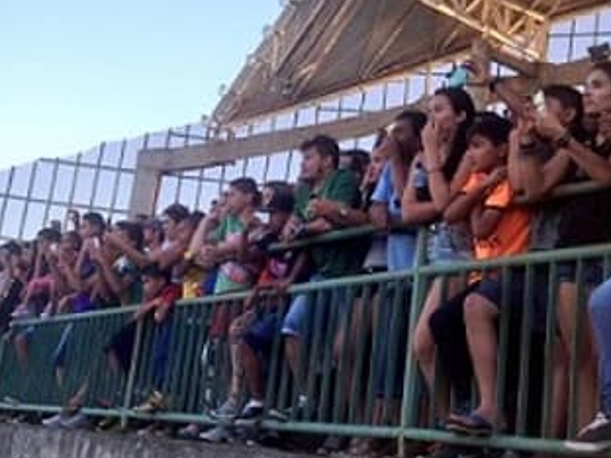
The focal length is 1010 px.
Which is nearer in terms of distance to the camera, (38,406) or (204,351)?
(204,351)

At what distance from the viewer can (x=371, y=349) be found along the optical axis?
15.3 ft

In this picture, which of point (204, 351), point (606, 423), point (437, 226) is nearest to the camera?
point (606, 423)

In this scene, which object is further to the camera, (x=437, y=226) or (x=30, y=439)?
(x=30, y=439)

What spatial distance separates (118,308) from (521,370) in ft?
12.5

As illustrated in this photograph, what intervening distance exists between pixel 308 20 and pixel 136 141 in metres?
19.2

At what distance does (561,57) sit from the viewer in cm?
2179

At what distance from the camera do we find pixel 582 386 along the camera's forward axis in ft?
12.1

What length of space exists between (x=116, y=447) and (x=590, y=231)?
3292 millimetres

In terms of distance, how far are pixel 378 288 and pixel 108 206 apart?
33.6 metres

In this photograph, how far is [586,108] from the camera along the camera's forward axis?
159 inches

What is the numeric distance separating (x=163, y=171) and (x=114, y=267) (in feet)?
33.9

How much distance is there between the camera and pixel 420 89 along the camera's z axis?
24.3m

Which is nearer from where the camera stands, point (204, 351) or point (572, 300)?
point (572, 300)

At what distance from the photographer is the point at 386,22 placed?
1915cm

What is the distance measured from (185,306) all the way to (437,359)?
2343mm

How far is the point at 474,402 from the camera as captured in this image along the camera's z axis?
13.3 feet

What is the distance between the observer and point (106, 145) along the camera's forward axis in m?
37.9

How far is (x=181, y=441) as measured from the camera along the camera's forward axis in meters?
5.45

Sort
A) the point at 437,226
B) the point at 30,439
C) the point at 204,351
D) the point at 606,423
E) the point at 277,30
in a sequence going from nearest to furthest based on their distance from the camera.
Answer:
the point at 606,423 → the point at 437,226 → the point at 204,351 → the point at 30,439 → the point at 277,30

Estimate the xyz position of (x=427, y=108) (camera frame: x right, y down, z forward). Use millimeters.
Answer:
(572, -567, 4753)

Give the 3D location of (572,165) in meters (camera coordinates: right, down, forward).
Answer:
(1.05, -0.25, 4.02)

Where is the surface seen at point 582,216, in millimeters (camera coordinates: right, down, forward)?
(1050, -51, 3898)
